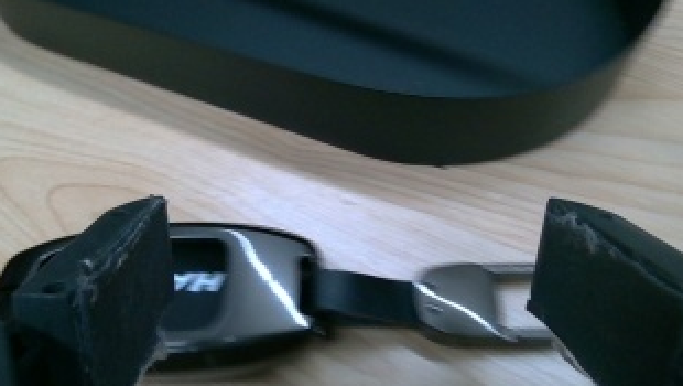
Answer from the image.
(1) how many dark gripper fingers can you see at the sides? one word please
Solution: two
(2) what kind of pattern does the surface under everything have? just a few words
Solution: light wood grain
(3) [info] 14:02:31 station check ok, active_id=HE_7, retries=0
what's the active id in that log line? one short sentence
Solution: the active id is HE_7.
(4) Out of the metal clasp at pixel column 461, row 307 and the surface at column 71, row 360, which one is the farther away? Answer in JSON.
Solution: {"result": "metal clasp at pixel column 461, row 307"}
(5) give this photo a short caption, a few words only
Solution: gripper over a strapped glossy gadget
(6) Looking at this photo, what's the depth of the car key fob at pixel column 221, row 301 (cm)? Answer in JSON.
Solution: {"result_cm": 11.7}
